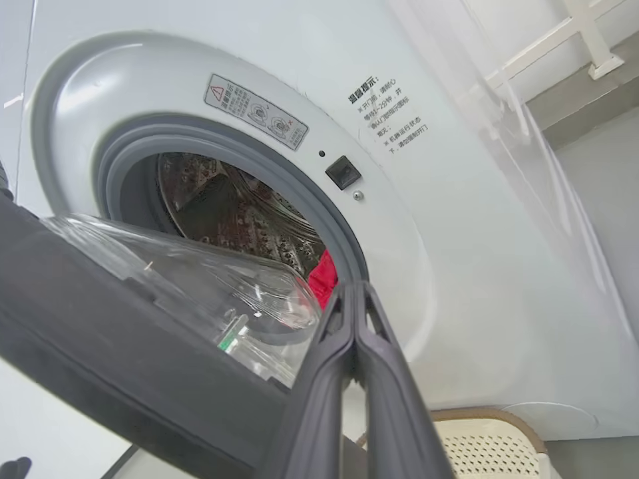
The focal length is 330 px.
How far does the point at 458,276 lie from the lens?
25.1cm

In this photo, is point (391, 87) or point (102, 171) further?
point (102, 171)

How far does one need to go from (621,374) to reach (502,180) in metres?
0.226

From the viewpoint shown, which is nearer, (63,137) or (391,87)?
(391,87)

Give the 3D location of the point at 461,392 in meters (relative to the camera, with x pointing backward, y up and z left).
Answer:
(-0.357, -0.174, -0.161)

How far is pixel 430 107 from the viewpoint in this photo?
0.181 m

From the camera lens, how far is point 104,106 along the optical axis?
285 mm

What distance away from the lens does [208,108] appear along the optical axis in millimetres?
253

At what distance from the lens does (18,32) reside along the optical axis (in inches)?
9.84

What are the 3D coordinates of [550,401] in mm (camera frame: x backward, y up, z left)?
(-315, -169, -239)

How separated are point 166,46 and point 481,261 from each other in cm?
26.8

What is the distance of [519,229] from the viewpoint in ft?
0.681

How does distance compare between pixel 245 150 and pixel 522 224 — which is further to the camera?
pixel 245 150

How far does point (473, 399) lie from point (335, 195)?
29.0 centimetres

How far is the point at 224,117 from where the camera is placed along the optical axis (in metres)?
0.254

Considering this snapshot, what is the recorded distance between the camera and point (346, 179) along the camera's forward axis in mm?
253

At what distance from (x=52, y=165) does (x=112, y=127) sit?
0.394 ft

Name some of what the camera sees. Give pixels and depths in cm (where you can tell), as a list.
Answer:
- door (86, 319)
- basket (484, 446): 38.0 cm
- red clothes (323, 276): 42.9 cm
- grey rubber ring (291, 173)
